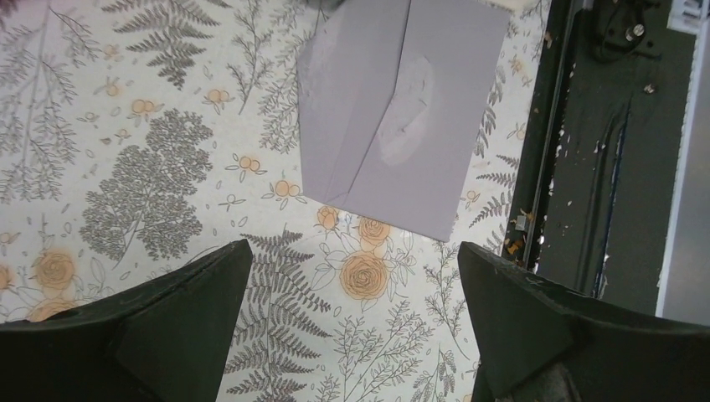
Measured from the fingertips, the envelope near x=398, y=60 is 9 inches away.
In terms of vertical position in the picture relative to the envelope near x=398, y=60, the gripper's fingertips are further down.
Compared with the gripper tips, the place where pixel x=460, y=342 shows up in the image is lower.
